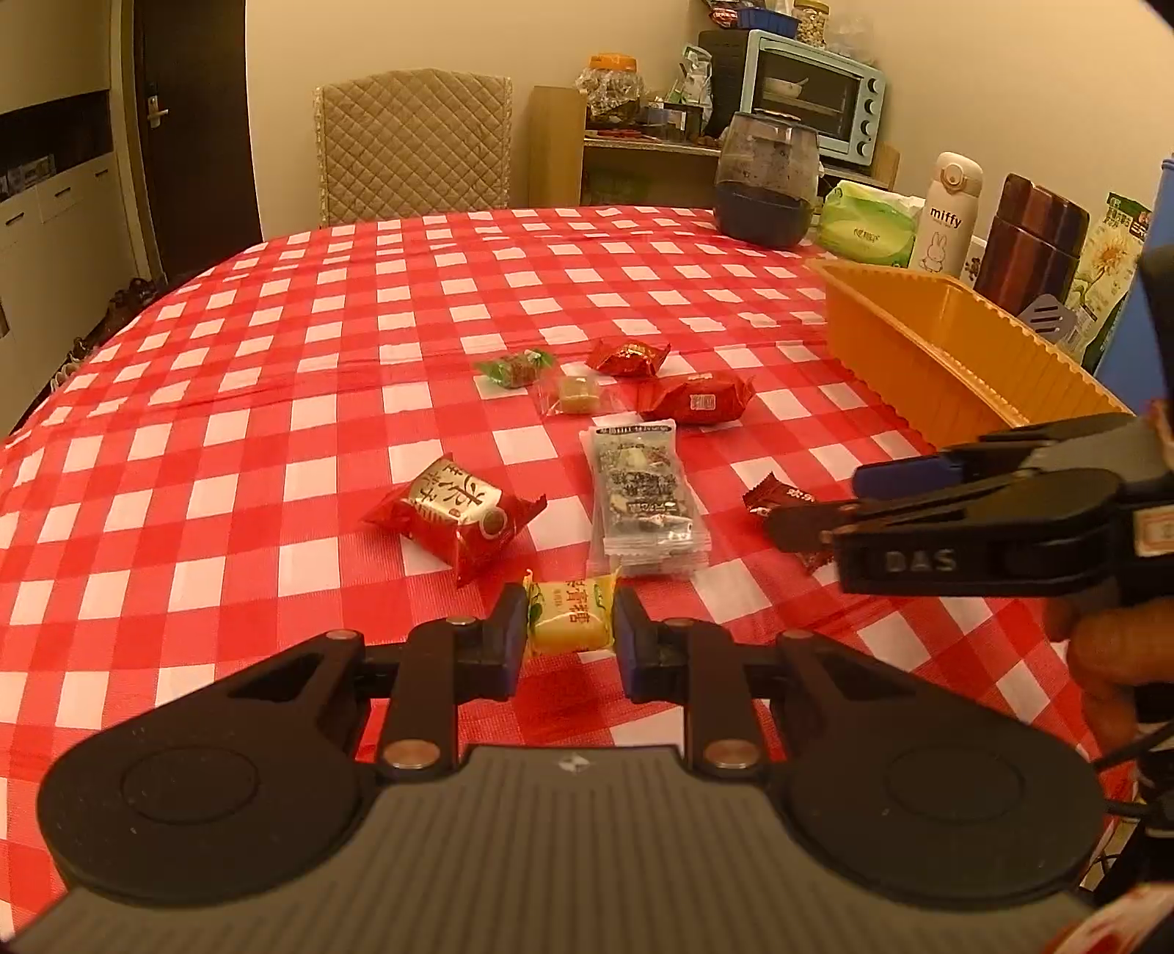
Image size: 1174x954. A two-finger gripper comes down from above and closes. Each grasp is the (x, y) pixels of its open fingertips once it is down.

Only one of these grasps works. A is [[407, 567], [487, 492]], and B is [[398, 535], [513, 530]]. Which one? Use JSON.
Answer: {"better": "A", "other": "too_narrow"}

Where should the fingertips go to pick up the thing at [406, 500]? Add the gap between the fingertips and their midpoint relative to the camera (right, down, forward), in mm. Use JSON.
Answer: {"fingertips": [[388, 481], [547, 581]], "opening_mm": 89, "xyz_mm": [-46, 26, 220]}

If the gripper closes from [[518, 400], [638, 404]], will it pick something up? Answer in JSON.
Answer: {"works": true}

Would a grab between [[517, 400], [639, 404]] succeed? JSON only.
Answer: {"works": true}

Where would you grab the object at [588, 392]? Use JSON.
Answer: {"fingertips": [[539, 398], [617, 399]]}

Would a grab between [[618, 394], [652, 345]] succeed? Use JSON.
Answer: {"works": true}

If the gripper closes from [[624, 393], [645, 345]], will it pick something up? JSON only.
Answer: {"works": true}

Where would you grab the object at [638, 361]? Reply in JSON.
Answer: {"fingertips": [[569, 353], [677, 387]]}

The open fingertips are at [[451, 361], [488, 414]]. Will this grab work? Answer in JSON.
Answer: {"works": false, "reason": "misses"}

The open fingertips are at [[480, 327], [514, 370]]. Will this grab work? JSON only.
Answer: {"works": false, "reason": "finger_hits_object"}

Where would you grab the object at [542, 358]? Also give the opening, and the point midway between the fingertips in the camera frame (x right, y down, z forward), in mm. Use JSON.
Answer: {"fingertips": [[495, 355], [543, 396]], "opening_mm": 54, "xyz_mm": [-31, -52, 319]}

